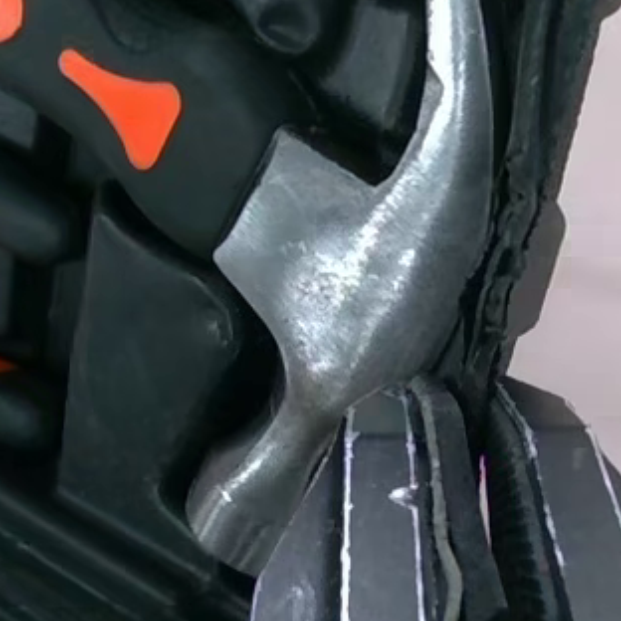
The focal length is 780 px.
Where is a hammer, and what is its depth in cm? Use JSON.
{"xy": [359, 259], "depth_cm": 9.4}
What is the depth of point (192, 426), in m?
0.111
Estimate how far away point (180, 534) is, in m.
0.117
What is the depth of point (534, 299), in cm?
10.0
